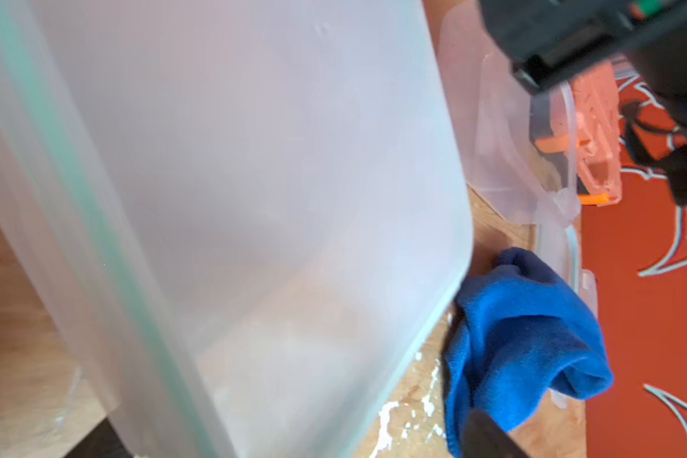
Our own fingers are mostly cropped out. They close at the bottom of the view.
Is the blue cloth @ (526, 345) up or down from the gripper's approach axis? Down.
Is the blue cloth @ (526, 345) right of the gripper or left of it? Right.
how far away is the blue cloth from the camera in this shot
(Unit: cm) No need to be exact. Approximately 26 cm.
